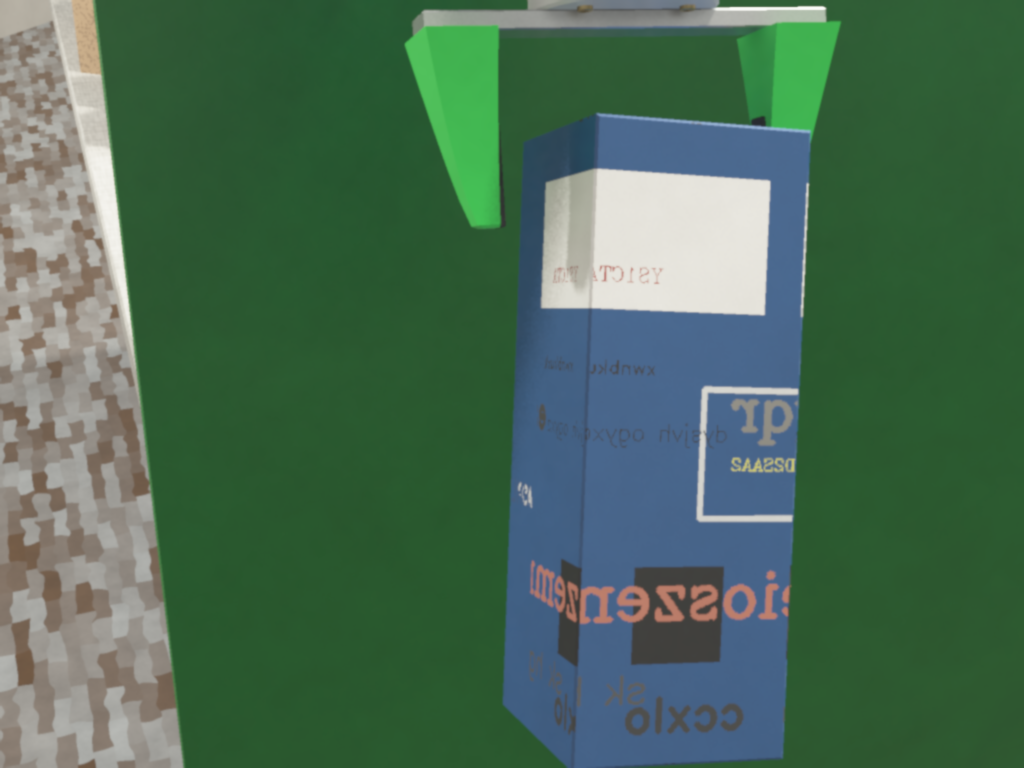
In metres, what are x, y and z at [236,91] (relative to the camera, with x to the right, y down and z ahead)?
(-0.114, -0.121, 0.594)

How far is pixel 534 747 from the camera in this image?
0.824 meters

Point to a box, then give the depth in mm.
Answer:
(655, 439), 427 mm

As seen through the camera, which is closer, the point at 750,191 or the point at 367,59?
the point at 750,191

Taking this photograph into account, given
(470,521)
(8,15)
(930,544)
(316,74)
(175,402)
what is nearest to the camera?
(316,74)

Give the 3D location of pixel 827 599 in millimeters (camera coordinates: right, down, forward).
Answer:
(186, 127, 846)

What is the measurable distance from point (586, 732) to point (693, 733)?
0.113 ft

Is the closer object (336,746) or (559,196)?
(559,196)

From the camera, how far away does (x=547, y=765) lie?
2.737ft

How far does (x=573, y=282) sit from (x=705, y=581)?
9.9 cm

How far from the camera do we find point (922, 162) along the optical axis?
0.723 m

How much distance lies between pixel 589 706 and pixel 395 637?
1.122ft

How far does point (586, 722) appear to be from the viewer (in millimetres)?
425

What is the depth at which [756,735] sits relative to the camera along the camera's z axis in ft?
1.445

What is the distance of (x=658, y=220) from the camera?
1.389 feet

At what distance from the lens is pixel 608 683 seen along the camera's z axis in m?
0.426

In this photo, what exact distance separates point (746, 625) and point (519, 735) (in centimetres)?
40.4

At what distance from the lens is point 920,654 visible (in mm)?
896
